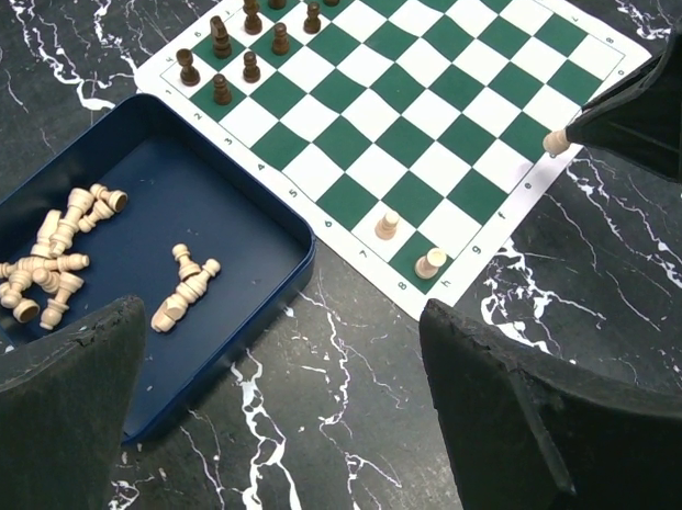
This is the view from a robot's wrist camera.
<question>By how much, and which way, is the blue tray near (202, 207) off to the side of the gripper? Round it.</question>
<answer>0.07 meters left</answer>
<question>To get my fingers lined up with the small cream pawn near (428, 265), which way and how far do I move sideways? Round it.</question>
<answer>0.10 meters right</answer>
<question>Would the small cream pawn near (428, 265) remain out ahead of the end effector after it moves 0.099 meters forward? Return a boolean.</question>
<answer>true</answer>
<question>How far into the scene is the blue tray near (202, 207), counting from the camera? Round it.</question>
<answer>roughly 0.38 meters</answer>
